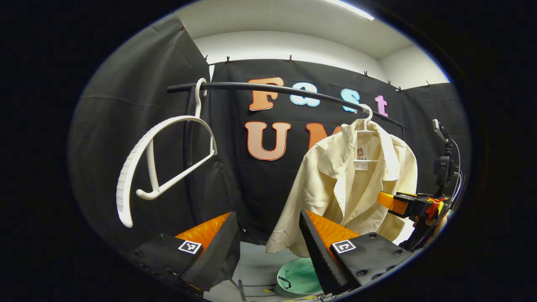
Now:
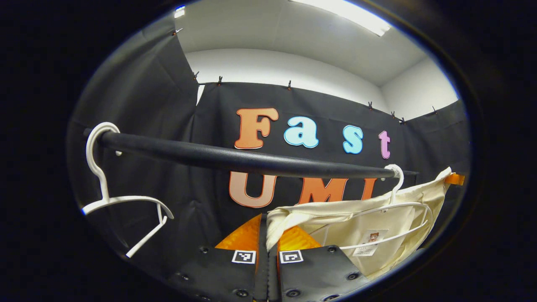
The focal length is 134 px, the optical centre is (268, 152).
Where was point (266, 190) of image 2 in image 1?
[279, 143]
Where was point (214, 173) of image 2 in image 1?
[233, 136]
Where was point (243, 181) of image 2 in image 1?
[259, 137]
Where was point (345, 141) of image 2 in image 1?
[343, 101]
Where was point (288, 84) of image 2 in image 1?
[289, 58]
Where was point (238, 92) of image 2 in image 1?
[246, 67]
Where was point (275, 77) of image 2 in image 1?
[277, 53]
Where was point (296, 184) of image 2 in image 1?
[304, 136]
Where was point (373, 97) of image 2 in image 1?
[371, 68]
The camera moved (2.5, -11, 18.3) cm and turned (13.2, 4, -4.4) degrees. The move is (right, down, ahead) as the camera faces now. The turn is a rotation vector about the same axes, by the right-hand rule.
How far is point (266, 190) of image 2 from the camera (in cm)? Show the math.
Match in image 1: (279, 143)
Lens distortion: too large to triangulate
Estimated depth ≈ 81.4 cm
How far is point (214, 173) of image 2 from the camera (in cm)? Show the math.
Match in image 1: (233, 136)
Lens distortion: small
Without the rotation = (233, 136) rotated by (-13.2, -4, 4.4) degrees = (223, 164)
Shift in x = 223 − 214 = 9 px, too small to triangulate
Estimated depth ≈ 89.3 cm
